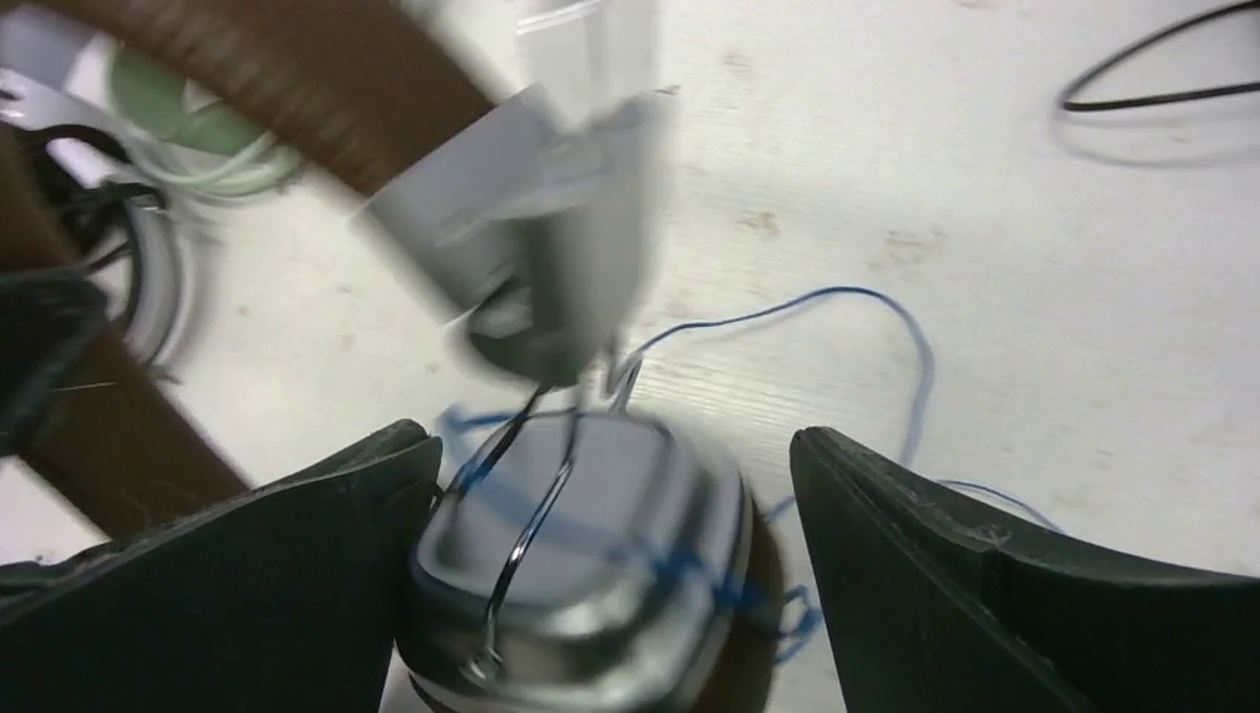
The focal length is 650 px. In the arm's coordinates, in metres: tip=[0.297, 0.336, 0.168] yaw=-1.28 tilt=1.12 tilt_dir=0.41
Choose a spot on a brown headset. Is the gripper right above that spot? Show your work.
Brown headset: pixel (387, 95)
Where the gripper would land: (698, 472)
Gap right in the image ≈ -0.007 m
Gap up in the image ≈ 0.031 m
Image right, in the arm's axes = (cos(yaw), sin(yaw)) = (cos(-1.28), sin(-1.28)) = (0.287, -0.958)
Image up, in the arm's axes = (-sin(yaw), cos(yaw)) = (0.958, 0.287)
Move = gap right · image right + gap up · image up = -0.007 · (0.287, -0.958) + 0.031 · (0.958, 0.287) = (0.028, 0.016) m
Target = tip + move = (0.297, 0.336) + (0.028, 0.016) = (0.325, 0.352) m
Length of the move = √(0.028² + 0.016²) = 0.032 m
Lined up (within 0.02 m)? 0.032 ≥ 0.02, so no
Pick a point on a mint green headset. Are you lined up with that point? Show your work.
Mint green headset: pixel (207, 129)
Where the gripper would land: (698, 472)
Gap right in the image ≈ -0.280 m
Gap up in the image ≈ 0.200 m
Image right, in the arm's axes = (cos(yaw), sin(yaw)) = (cos(-1.28), sin(-1.28)) = (0.287, -0.958)
Image up, in the arm's axes = (-sin(yaw), cos(yaw)) = (0.958, 0.287)
Move = gap right · image right + gap up · image up = -0.280 · (0.287, -0.958) + 0.200 · (0.958, 0.287) = (0.111, 0.326) m
Target = tip + move = (0.297, 0.336) + (0.111, 0.326) = (0.408, 0.662) m
Length of the move = √(0.111² + 0.326²) = 0.344 m
Lined up (within 0.02 m)? 0.344 ≥ 0.02, so no
